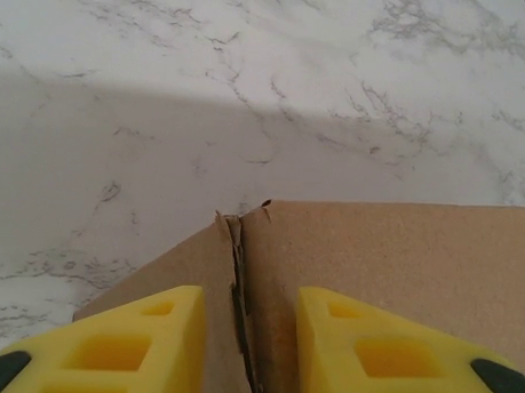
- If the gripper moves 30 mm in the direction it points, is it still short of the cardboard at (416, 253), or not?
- yes
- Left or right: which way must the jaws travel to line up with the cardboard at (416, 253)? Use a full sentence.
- The cardboard at (416, 253) is positioned to the gripper's right.
